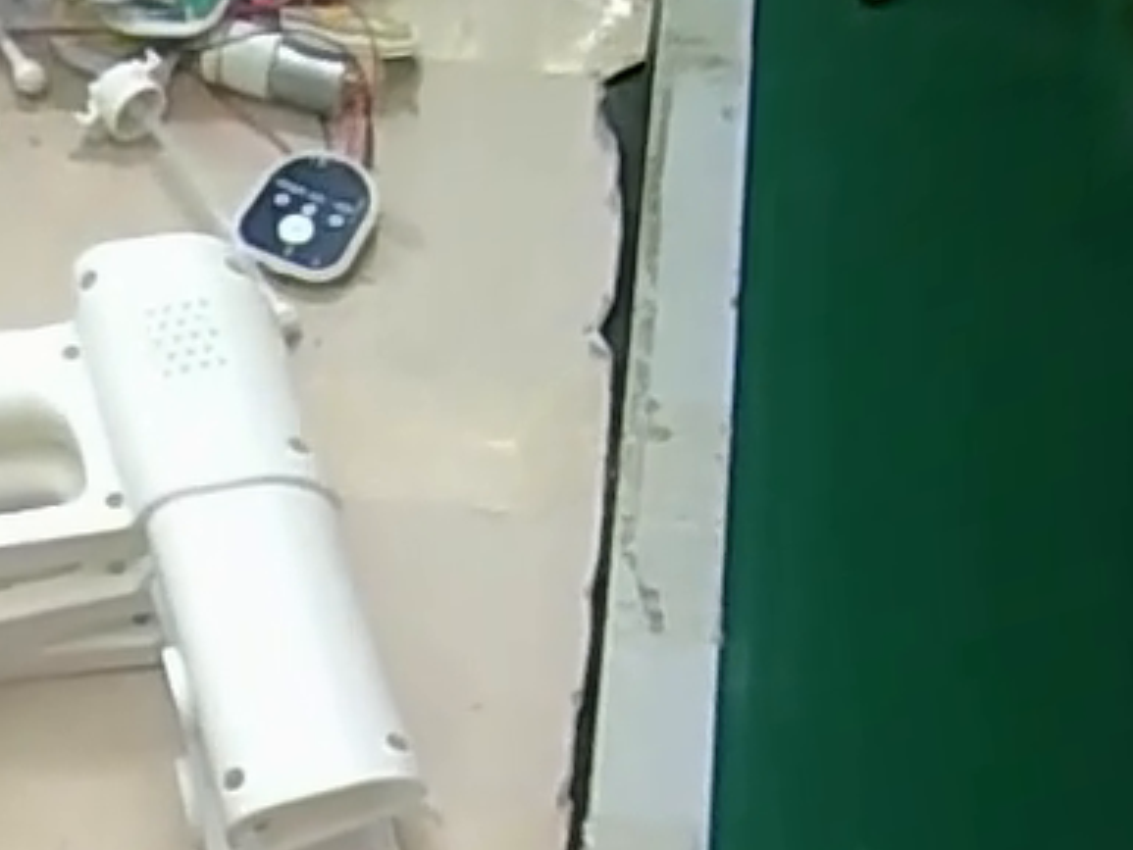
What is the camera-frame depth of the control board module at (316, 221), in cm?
68.0
